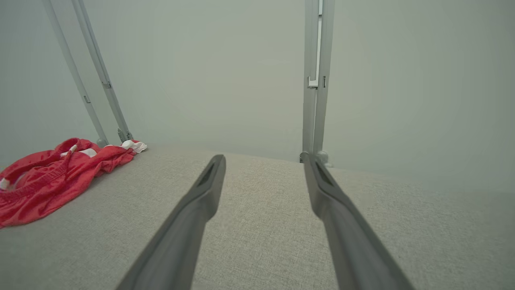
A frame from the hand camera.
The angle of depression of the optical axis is 24 degrees.
